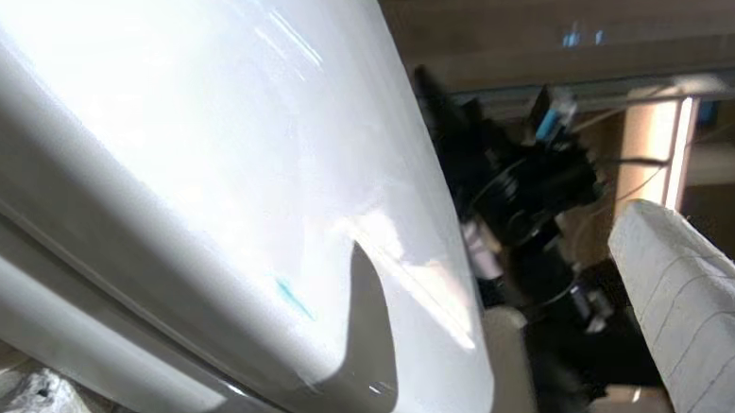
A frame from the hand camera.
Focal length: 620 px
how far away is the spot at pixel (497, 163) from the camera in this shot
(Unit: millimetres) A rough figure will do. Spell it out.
Six hundred eighteen millimetres.
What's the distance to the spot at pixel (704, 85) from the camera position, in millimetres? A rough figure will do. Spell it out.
One thousand two hundred seventeen millimetres.
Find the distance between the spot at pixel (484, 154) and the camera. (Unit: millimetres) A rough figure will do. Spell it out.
Six hundred four millimetres.
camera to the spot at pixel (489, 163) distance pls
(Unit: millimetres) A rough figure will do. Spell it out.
Six hundred eleven millimetres.
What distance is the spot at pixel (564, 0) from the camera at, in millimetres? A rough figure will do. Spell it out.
One thousand eight hundred eighteen millimetres.
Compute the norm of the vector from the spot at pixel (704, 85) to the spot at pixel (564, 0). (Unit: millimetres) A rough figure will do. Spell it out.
Seven hundred one millimetres.
